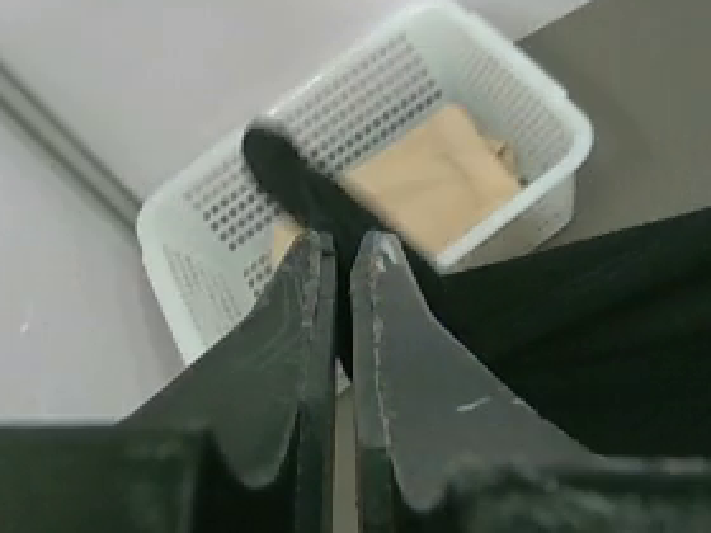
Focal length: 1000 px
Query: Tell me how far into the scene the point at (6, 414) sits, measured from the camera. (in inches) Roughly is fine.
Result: 26 inches.
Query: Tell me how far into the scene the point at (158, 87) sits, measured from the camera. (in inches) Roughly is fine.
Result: 35 inches.
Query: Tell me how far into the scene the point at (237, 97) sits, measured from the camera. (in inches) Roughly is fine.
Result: 36 inches.
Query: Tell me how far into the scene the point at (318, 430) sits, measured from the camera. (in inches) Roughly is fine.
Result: 3 inches.
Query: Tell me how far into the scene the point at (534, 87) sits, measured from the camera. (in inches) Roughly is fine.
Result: 31 inches.
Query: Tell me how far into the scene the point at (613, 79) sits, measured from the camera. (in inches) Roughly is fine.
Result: 34 inches.
